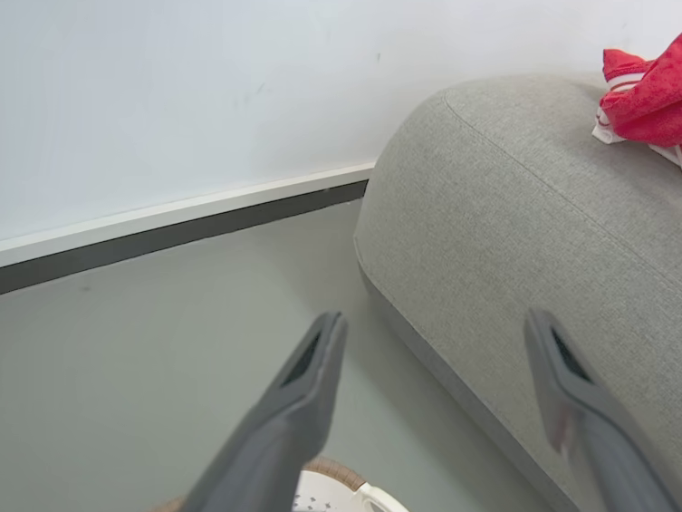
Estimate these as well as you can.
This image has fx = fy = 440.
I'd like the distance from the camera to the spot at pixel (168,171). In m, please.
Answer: Roughly 0.588 m.
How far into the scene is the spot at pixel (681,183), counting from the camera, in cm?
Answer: Maybe 34.3 cm.
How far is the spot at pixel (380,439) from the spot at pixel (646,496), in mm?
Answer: 479 mm or so.
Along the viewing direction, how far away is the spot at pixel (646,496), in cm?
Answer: About 5.2 cm.
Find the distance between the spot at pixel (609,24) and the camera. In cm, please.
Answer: 93.4 cm or so.
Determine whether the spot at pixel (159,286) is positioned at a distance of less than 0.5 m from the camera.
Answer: nope
